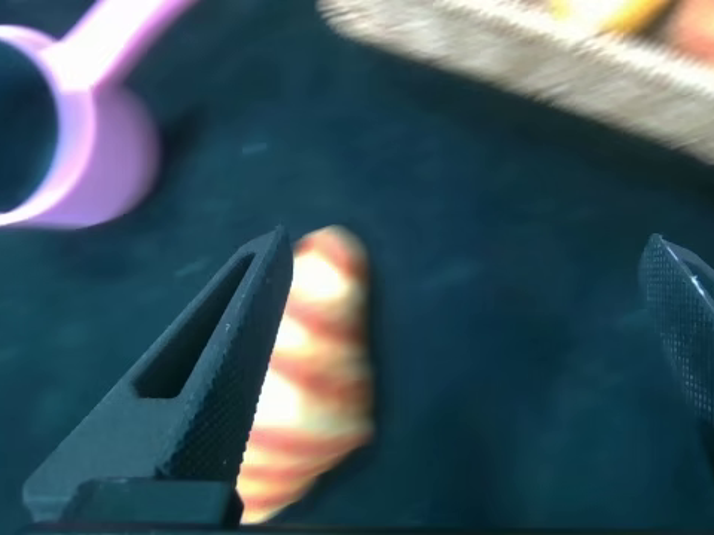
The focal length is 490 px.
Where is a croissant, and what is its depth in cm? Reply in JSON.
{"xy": [311, 421], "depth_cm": 21.5}
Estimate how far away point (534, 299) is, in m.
0.245
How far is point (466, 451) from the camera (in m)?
0.251
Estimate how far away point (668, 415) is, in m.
0.239
